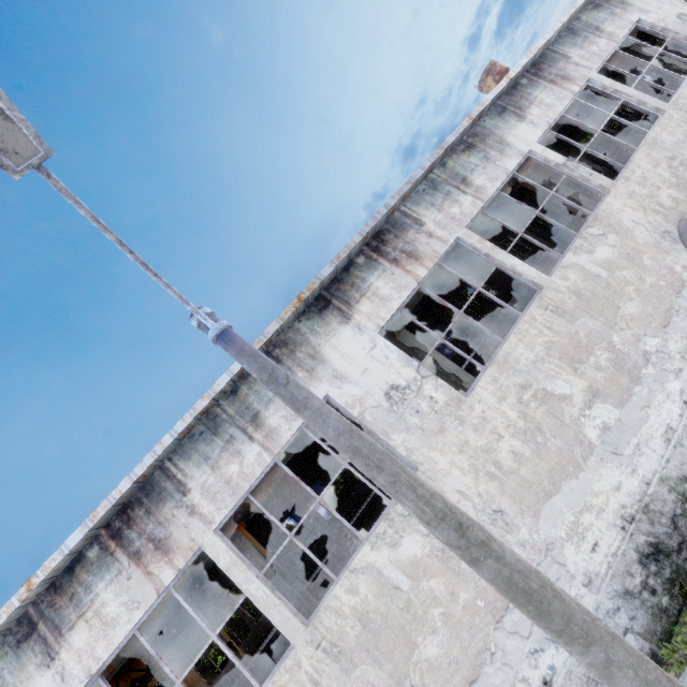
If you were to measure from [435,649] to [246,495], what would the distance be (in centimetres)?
469

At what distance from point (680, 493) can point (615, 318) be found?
4055 millimetres

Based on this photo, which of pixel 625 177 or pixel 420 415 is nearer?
pixel 420 415

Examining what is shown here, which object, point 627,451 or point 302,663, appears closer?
point 302,663

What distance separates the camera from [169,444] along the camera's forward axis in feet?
24.3

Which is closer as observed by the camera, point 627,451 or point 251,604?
point 627,451

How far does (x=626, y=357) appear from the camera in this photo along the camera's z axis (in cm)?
829

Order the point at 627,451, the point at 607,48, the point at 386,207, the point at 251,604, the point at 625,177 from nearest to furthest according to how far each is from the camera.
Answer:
the point at 627,451 < the point at 386,207 < the point at 625,177 < the point at 607,48 < the point at 251,604

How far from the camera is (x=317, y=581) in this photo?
22438 millimetres

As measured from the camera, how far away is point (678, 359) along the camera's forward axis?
8.26 metres

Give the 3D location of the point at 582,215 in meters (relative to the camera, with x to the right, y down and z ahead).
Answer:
(9.54, -5.12, 13.72)

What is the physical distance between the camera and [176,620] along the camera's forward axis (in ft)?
71.7

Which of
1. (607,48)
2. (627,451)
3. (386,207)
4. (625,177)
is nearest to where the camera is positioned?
(627,451)

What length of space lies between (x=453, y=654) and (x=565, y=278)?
883cm

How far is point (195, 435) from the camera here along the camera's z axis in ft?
25.9

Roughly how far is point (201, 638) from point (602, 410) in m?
33.5

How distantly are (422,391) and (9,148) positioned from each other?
24.7 ft

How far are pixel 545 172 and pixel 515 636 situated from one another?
3420 centimetres

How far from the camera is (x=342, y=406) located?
804cm

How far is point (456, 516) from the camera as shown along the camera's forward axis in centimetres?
313

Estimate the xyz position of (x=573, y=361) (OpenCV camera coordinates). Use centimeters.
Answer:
(556, 43, 829)

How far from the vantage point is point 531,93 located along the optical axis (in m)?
11.5

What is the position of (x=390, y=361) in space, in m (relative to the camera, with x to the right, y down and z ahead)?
(1.14, 0.43, 8.39)
